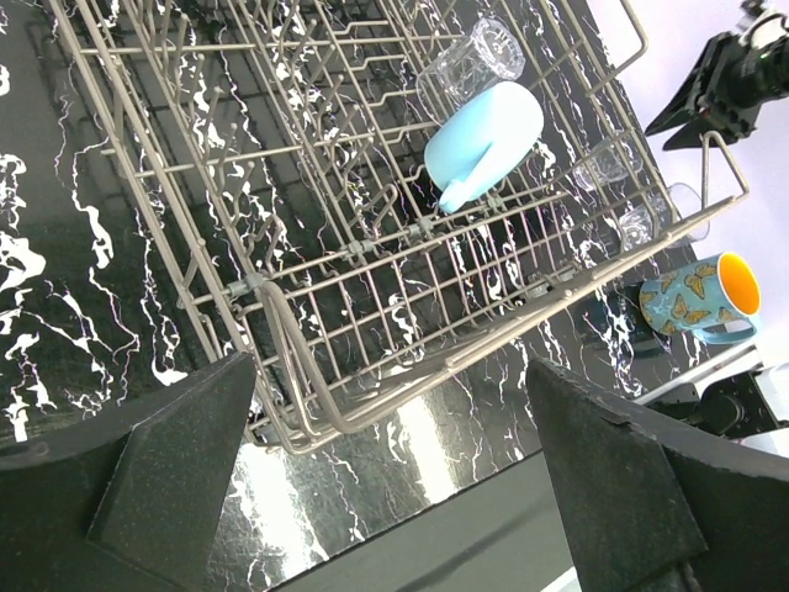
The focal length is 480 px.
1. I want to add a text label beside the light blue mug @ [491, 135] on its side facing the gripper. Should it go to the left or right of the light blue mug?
Left.
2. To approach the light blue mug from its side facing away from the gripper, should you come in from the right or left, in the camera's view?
Right.
